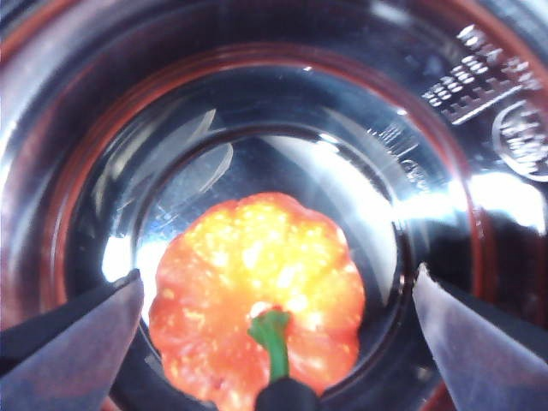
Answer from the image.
Question: How far do the arm's fingertips sit from the orange pumpkin at (x=258, y=295)?
Answer: It measures 0.9 inches.

